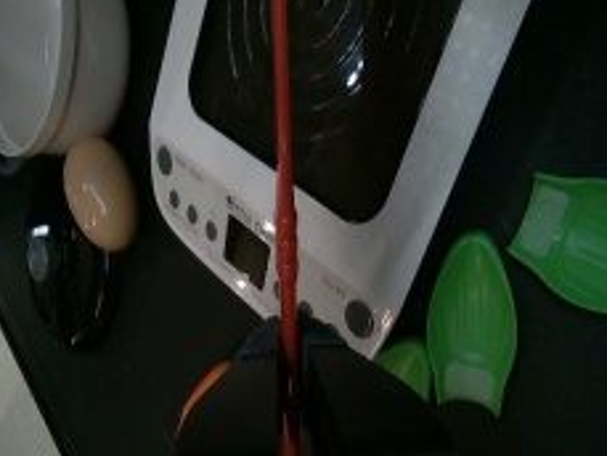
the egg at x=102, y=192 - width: 38 millimetres.
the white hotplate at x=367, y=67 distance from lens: 160 millimetres.
